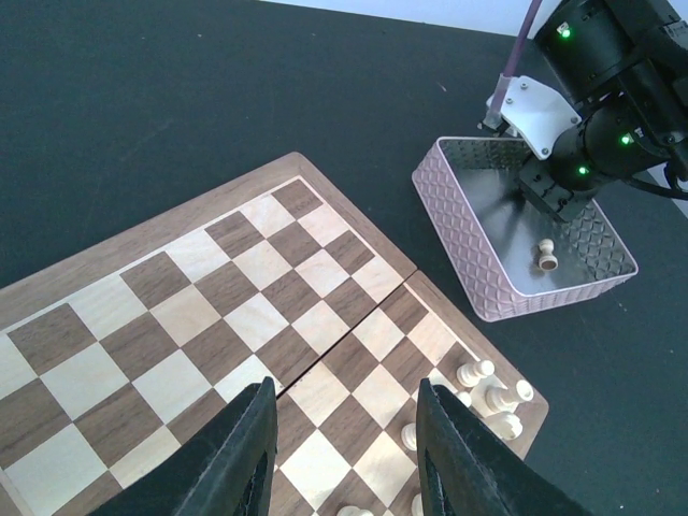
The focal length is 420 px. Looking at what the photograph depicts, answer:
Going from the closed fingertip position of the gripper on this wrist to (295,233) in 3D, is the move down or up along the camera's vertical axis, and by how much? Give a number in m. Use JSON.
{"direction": "up", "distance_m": 0.053}

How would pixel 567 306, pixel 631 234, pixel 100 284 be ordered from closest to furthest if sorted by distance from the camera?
pixel 100 284 < pixel 567 306 < pixel 631 234

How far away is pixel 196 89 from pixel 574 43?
31.1 centimetres

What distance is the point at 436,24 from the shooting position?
675mm

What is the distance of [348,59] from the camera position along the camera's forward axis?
0.501 m

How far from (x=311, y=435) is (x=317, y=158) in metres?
0.249

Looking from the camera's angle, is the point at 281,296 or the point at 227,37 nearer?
the point at 281,296

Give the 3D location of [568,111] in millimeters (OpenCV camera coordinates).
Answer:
(197, -133, 371)

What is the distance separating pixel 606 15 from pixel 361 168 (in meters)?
0.219

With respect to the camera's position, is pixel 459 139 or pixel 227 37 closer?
pixel 459 139

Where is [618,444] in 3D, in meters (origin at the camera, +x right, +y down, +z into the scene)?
(0.227, 0.153, 0.347)

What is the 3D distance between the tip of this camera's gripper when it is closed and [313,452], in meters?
0.163

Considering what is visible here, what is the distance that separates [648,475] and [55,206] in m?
0.497

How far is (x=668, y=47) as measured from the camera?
0.252 meters

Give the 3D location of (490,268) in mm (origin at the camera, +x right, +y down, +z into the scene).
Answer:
(118, 6, 344)

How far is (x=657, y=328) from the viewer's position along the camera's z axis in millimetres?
443

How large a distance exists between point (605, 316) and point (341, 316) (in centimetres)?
29.9

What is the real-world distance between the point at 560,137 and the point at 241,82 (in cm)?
30.1

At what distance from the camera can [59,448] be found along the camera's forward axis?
200mm

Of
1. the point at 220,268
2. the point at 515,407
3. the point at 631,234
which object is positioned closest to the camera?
the point at 220,268

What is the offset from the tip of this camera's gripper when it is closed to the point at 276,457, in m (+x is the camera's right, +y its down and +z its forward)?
(-0.039, 0.075, 0.135)

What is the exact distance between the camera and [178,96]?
0.376m

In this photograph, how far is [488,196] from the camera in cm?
44.9

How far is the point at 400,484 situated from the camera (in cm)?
24.7

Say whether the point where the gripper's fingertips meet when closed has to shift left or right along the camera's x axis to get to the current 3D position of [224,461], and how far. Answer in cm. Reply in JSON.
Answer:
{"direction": "left", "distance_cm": 1.8}

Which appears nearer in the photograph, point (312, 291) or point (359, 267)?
point (312, 291)

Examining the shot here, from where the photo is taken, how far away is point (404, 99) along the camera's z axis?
498mm
